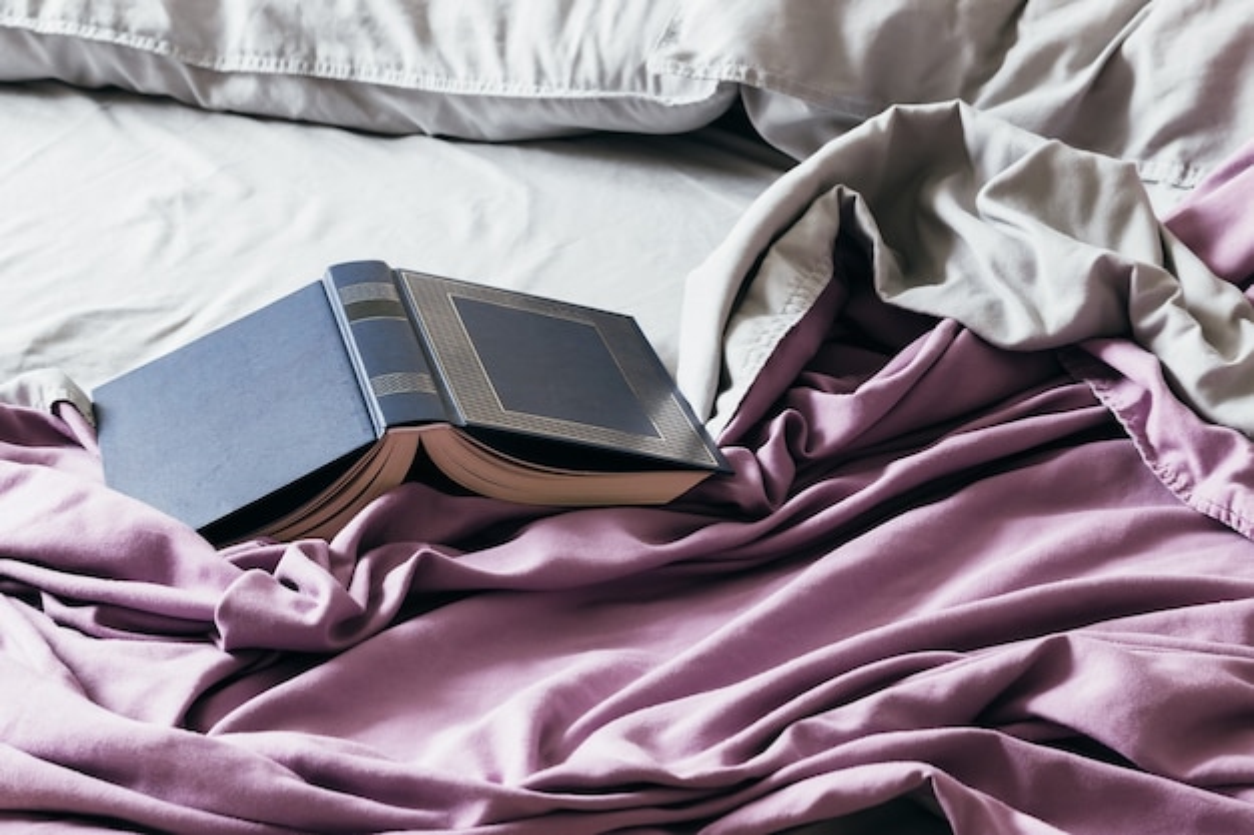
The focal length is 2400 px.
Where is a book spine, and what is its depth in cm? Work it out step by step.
Position in the image: (383, 345)
Opposite edges: (349, 263), (417, 423)
Size in pixels = √((417 − 349)² + (423 − 263)²) = 174 px
True size ≈ 8.6 cm
Distance = focal length × true size / size in pixels = 2400 × 8.6 / 174 = 118.6 cm
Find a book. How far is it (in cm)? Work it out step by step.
Position in the image: (399, 405)
Opposite edges: (99, 423), (682, 399)
Size in pixels = √((682 − 99)² + (423 − 399)²) = 583 px
True size ≈ 28.7 cm
Distance = focal length × true size / size in pixels = 2400 × 28.7 / 583 = 118.1 cm
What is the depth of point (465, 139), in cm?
156.9
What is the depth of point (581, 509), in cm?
117.8
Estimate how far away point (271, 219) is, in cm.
146.0
